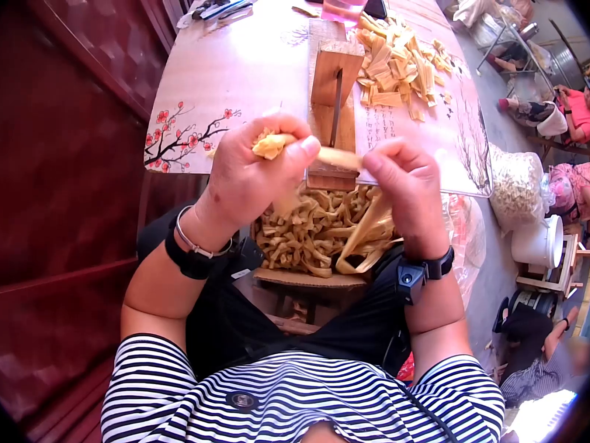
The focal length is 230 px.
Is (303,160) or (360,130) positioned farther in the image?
(360,130)

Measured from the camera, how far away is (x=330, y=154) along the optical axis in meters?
0.196

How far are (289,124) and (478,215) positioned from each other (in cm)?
65.8

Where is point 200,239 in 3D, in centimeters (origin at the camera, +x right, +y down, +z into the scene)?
(-8.5, 1.7, 19.2)

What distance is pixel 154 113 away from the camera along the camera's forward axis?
0.259m

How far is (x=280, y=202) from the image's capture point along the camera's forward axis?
19.9cm

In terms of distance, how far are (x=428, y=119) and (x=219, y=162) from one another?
33.2 centimetres

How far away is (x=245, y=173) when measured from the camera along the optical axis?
0.520 ft

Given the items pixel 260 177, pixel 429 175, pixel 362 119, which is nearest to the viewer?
pixel 260 177

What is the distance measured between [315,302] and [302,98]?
0.668 metres

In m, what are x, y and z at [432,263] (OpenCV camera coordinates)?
(0.164, 0.053, 0.232)

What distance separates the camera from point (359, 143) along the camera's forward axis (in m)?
0.286

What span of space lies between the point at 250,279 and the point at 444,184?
638 millimetres

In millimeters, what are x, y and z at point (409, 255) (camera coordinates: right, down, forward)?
(134, 42, 240)

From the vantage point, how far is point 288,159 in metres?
0.162

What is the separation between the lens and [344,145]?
26.0cm

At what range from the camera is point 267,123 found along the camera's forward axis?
0.518 ft

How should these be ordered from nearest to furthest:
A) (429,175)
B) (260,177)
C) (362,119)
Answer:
(260,177) → (429,175) → (362,119)

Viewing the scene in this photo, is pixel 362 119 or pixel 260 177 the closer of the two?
pixel 260 177

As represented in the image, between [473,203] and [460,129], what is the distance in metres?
0.320

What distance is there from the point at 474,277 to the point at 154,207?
0.916 m

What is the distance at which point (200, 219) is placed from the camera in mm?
186
